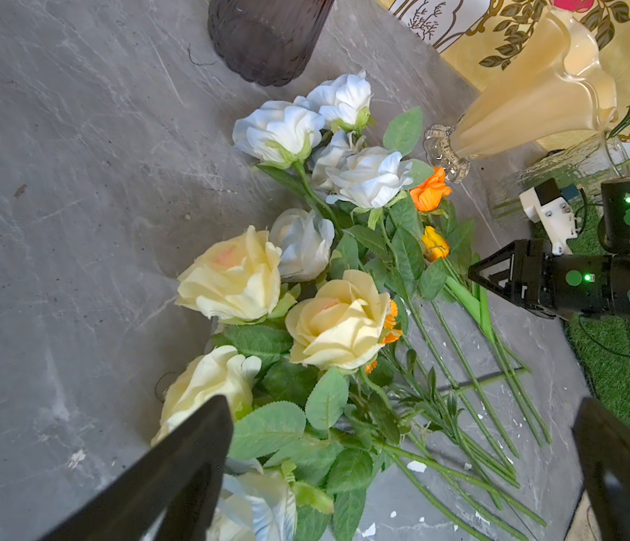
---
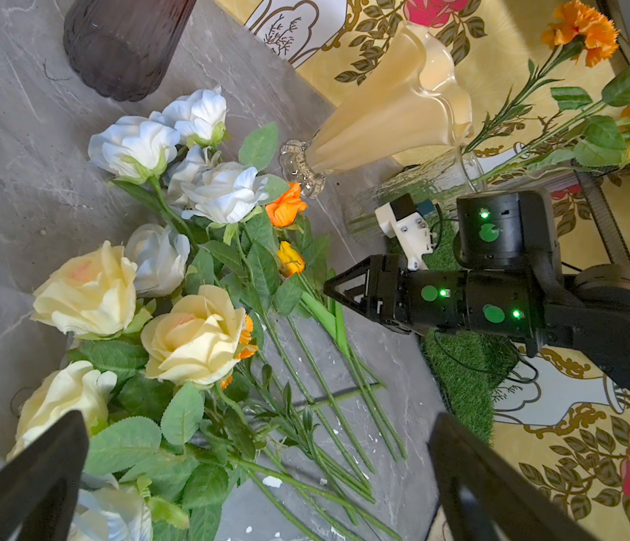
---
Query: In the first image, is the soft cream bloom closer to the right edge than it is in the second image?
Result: yes
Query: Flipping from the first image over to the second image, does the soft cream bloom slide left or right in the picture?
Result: left
